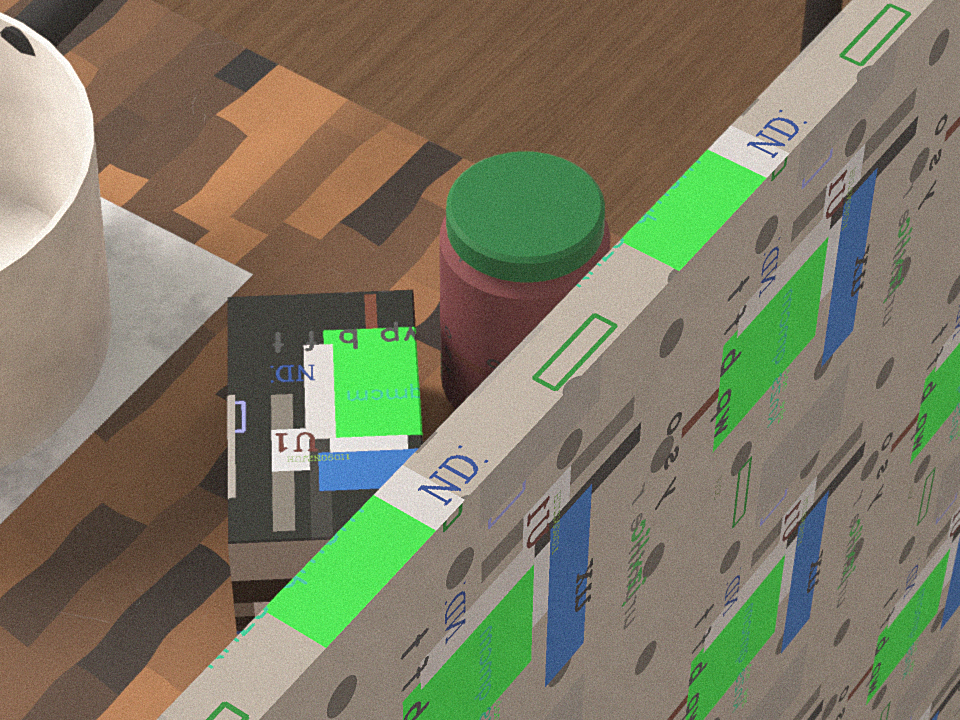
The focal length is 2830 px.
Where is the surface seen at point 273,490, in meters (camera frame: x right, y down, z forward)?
(-0.082, 0.052, 1.128)

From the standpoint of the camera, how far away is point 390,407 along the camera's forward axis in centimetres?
115.8

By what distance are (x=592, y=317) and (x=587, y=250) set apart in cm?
38.6

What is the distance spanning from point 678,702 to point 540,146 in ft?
5.436

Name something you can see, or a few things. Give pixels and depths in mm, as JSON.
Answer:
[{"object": "box", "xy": [312, 425], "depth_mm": 1151}]

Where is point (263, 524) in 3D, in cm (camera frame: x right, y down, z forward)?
(-8.5, 6.5, 111.6)

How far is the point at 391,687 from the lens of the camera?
0.744 m

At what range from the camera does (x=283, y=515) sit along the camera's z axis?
1.119 metres

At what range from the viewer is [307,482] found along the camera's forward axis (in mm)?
1131

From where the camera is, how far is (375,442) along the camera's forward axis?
1.145 m

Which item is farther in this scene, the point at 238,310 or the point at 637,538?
the point at 238,310

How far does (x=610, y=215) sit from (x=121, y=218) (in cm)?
125.4

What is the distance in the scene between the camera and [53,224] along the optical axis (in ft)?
3.776

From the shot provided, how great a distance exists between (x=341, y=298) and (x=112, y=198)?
177mm

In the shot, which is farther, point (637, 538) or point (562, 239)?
point (562, 239)

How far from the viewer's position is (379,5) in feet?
8.945

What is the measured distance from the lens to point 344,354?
1.177 m

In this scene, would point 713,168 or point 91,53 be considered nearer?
point 713,168
